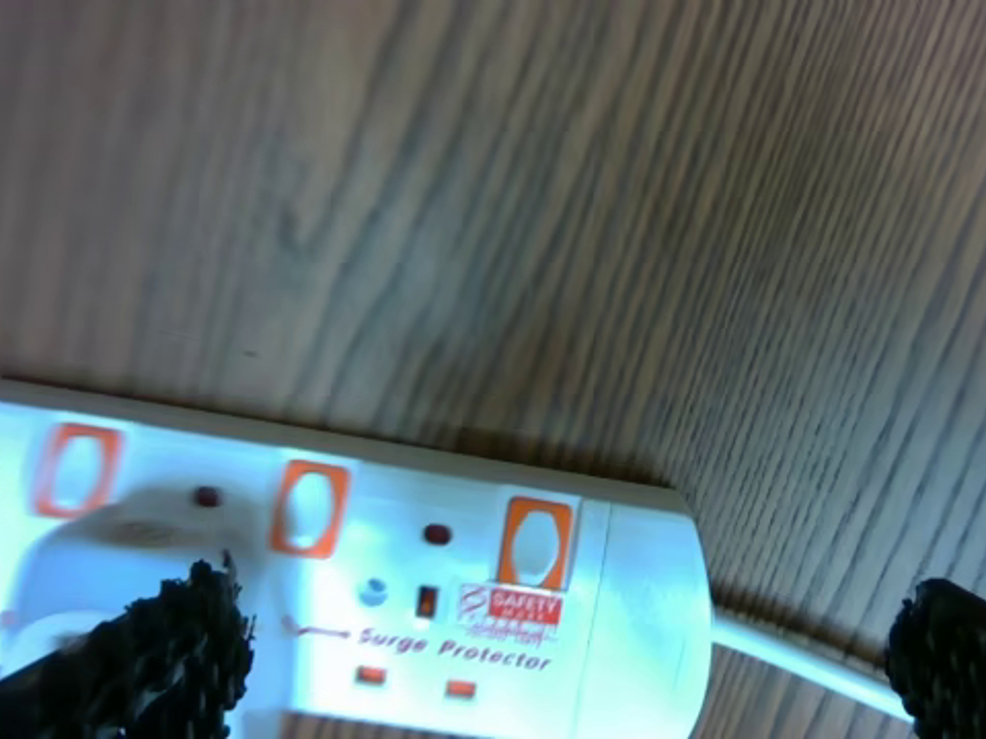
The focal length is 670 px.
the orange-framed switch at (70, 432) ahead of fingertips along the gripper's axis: 6.1 cm
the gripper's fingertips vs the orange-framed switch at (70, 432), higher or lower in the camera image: lower
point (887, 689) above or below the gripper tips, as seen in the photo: below
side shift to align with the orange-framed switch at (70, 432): 12.1 cm left
